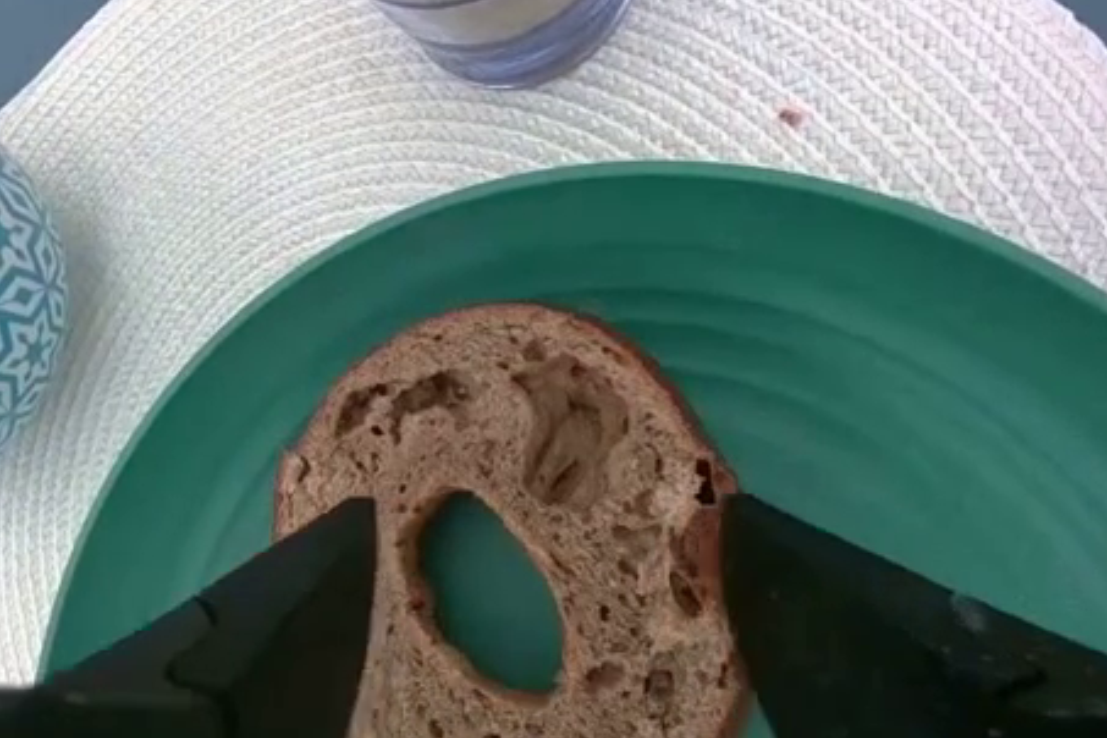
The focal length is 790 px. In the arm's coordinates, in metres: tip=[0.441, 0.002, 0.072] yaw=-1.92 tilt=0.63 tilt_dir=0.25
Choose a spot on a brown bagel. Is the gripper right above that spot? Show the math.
Brown bagel: pixel (514, 533)
Spot straight below the gripper: (605, 518)
Offset right in the image ≈ -0.019 m
Offset up in the image ≈ -0.004 m
Image right, in the arm's axes = (cos(yaw), sin(yaw)) = (cos(-1.92), sin(-1.92)) = (-0.342, -0.940)
Image up, in the arm's axes = (-sin(yaw), cos(yaw)) = (0.940, -0.342)
Move = offset right * image right + offset up * image up = -0.019 * (-0.342, -0.940) + (-0.004) * (0.940, -0.342) = (0.003, 0.019) m
Goal = tip + move = (0.441, 0.002) + (0.003, 0.019) = (0.444, 0.021) m
Length of the move = sqrt(0.003^2 + 0.019^2) = 0.019 m
Lined up (within 0.02 m)? 0.019 < 0.02, so yes
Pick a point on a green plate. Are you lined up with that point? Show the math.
Green plate: pixel (954, 365)
Spot straight below the gripper: (605, 518)
Offset right in the image ≈ 0.061 m
Offset up in the image ≈ 0.028 m
Image right, in the arm's axes = (cos(yaw), sin(yaw)) = (cos(-1.92), sin(-1.92)) = (-0.342, -0.940)
Image up, in the arm's axes = (-sin(yaw), cos(yaw)) = (0.940, -0.342)
Move = offset right * image right + offset up * image up = 0.061 * (-0.342, -0.940) + 0.028 * (0.940, -0.342) = (0.005, -0.067) m
Goal = tip + move = (0.441, 0.002) + (0.005, -0.067) = (0.446, -0.065) m
Length of the move = sqrt(0.005^2 + (-0.067)^2) = 0.067 m
Lined up (within 0.02 m)? 0.067 >= 0.02, so no
